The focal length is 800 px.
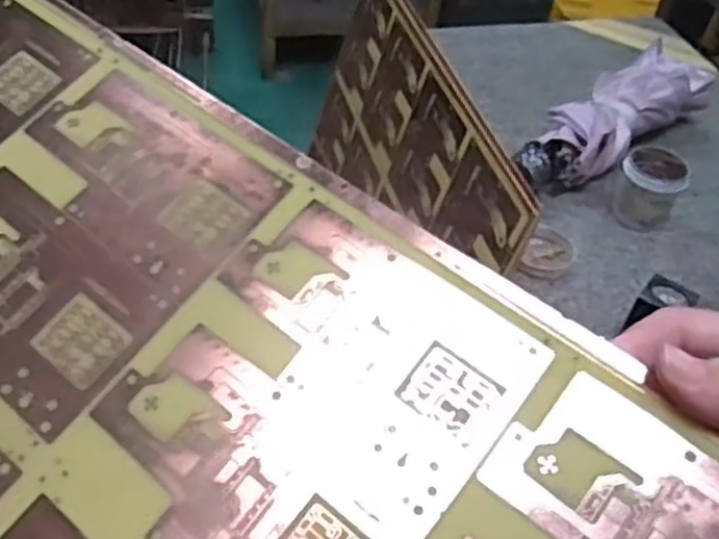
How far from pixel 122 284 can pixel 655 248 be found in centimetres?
56.9

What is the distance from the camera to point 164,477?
0.286 m

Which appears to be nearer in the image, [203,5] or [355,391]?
[355,391]

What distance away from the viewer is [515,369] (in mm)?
294

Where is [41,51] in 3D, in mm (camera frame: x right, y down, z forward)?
(-158, -108, 376)

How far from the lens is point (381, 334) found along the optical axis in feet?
0.992

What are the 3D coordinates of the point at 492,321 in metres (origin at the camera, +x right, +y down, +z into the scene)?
(0.049, 0.019, 0.303)

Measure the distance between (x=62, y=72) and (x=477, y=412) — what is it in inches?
9.82

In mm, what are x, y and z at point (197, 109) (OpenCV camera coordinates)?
(-75, -74, 358)

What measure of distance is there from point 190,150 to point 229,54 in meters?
1.468

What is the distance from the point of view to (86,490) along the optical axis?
284mm

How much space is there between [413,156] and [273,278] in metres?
0.537

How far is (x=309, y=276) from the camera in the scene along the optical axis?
0.316m

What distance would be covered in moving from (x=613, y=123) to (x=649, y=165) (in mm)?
64

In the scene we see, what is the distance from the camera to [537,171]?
0.766 metres

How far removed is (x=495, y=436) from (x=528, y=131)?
617 mm

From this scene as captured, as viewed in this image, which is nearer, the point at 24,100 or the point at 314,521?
the point at 314,521

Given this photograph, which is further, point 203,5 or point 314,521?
point 203,5

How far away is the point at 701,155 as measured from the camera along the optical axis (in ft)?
2.872

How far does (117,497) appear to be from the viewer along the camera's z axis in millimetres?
283

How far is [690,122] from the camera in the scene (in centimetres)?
90.9

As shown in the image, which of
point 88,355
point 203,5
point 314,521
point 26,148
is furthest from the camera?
point 203,5

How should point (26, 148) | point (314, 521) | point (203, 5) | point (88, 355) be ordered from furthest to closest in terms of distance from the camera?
point (203, 5), point (26, 148), point (88, 355), point (314, 521)
